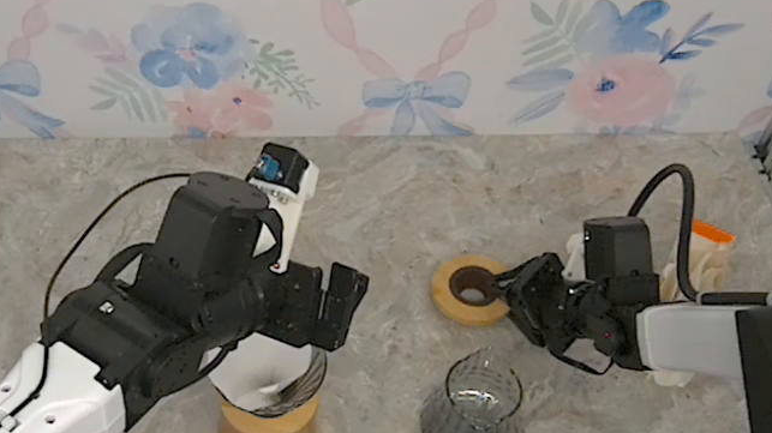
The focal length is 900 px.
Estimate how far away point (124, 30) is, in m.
1.12
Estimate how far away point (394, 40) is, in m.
1.14
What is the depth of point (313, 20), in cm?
111.6
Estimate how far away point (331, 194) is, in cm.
118.3
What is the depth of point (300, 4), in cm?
109.8
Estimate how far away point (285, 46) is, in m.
1.15
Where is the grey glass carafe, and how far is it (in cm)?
(474, 425), 88.1 cm
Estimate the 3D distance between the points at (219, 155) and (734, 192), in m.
0.69
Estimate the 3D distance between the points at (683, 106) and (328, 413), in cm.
67.1
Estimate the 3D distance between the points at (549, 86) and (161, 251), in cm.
78.7
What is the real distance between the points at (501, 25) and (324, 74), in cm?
23.2
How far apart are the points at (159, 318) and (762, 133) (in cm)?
103.1
